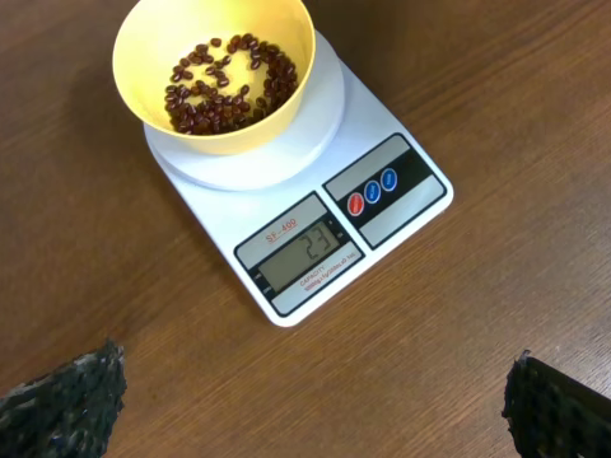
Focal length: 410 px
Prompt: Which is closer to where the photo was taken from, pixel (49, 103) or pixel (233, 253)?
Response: pixel (233, 253)

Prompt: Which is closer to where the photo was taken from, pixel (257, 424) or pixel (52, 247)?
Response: pixel (257, 424)

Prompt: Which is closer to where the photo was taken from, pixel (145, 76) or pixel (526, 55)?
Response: pixel (145, 76)

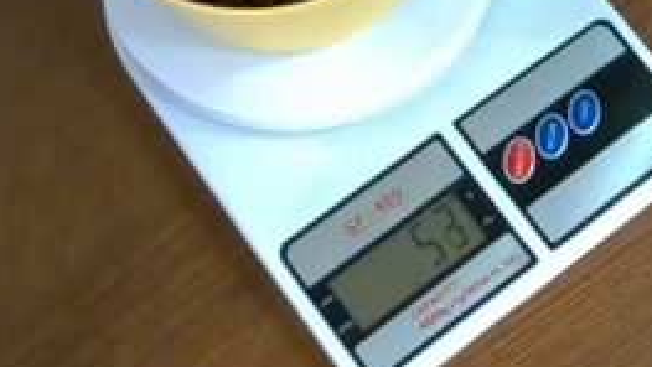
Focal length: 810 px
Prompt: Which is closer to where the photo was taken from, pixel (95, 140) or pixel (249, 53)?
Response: pixel (249, 53)

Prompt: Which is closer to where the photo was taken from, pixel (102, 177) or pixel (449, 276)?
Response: pixel (449, 276)

